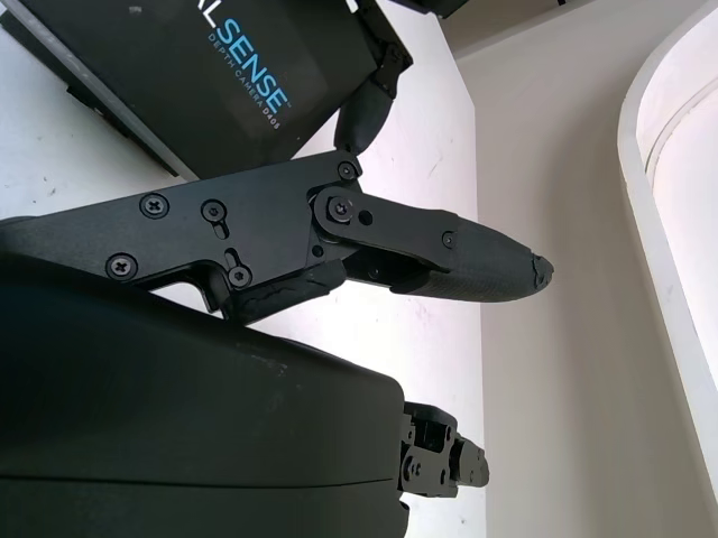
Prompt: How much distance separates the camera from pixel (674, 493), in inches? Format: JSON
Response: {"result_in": 19.0}

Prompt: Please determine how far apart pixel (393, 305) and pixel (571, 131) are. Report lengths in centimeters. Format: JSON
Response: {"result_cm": 58.9}

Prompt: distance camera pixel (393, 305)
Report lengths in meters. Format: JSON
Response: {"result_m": 0.402}

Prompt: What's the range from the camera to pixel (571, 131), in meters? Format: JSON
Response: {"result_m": 0.789}

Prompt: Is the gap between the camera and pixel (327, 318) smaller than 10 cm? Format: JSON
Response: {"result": false}

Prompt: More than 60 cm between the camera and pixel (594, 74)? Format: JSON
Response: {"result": true}

